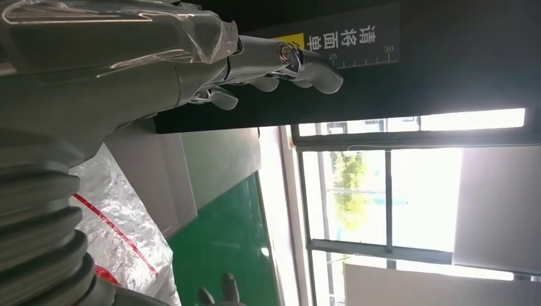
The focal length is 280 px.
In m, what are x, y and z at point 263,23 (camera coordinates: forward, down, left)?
(0.268, -0.129, 0.008)

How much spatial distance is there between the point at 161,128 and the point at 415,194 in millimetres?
2368

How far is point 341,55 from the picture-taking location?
25.1cm

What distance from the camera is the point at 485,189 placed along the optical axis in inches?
72.91

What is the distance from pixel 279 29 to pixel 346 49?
0.223 ft

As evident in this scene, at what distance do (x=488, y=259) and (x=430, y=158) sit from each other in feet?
2.67

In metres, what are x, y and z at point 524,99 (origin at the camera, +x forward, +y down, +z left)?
(0.212, -0.044, -0.198)

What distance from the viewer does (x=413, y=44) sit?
0.23 meters

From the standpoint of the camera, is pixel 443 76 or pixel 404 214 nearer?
pixel 443 76

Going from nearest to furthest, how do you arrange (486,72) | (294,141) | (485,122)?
(486,72) → (485,122) → (294,141)

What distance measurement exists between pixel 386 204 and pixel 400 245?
0.40 meters

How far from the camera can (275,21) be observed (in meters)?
0.26

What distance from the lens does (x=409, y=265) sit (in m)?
2.38

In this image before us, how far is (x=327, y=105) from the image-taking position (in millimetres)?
270

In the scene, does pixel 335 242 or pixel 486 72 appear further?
pixel 335 242

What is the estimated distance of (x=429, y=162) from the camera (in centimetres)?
216.8

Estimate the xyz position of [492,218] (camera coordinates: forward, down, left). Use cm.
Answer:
(187.8, 43.4, -152.6)

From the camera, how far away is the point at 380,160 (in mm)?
2343

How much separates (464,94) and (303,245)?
2649mm

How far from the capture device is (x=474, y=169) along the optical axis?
1.85 metres

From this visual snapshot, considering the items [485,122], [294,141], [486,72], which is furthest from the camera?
[294,141]

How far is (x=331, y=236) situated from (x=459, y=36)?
269.0 centimetres
